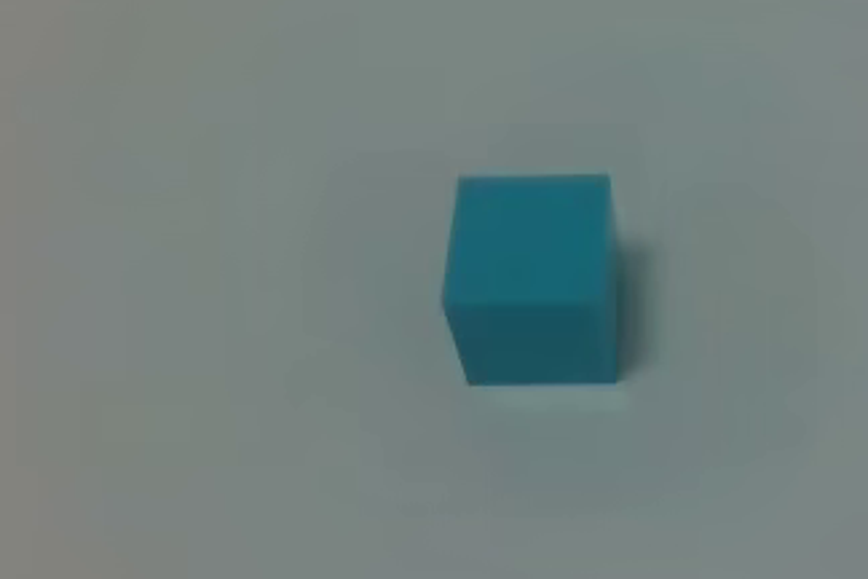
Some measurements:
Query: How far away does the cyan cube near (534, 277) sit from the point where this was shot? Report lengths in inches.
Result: 15.9
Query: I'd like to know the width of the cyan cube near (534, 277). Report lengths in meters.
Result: 0.043
